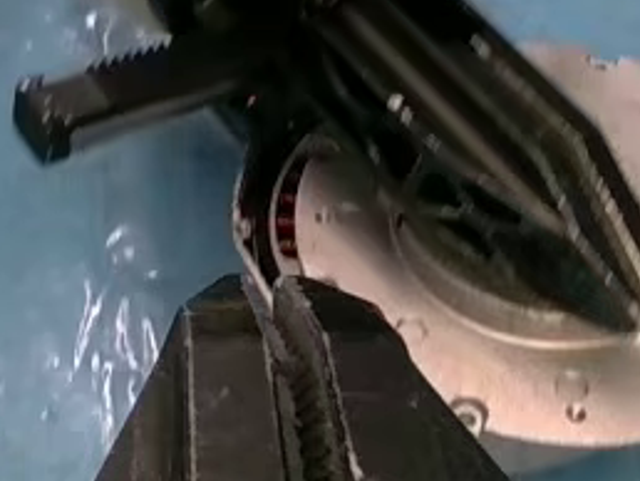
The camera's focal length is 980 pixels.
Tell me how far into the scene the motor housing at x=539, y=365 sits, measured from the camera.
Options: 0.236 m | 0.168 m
0.168 m
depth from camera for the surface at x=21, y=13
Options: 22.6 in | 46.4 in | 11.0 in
11.0 in
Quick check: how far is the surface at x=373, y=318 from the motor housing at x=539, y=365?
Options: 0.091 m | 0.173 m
0.091 m
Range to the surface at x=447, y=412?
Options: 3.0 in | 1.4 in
3.0 in
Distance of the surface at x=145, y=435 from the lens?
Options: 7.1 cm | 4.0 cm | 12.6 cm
7.1 cm
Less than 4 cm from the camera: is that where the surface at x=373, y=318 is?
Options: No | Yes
No
